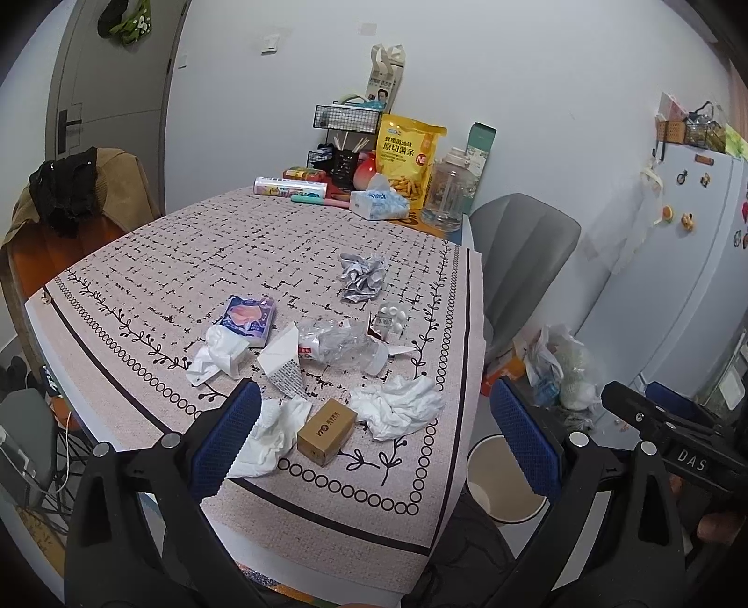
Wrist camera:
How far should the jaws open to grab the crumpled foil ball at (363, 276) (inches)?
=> approx. 2.4 inches
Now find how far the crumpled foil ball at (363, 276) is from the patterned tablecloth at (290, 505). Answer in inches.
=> approx. 11.5 inches
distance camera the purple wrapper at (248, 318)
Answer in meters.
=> approx. 0.291 meters
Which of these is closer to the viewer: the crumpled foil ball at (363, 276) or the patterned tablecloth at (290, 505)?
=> the patterned tablecloth
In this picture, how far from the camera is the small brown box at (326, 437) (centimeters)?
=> approx. 19.2 centimeters
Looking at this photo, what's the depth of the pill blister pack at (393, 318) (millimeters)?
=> approx. 343 millimeters
